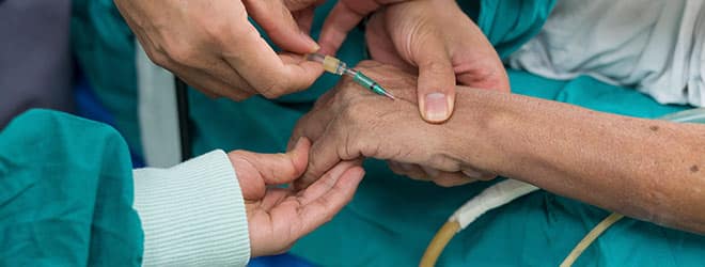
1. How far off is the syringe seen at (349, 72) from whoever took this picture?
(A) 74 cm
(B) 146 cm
(A) 74 cm
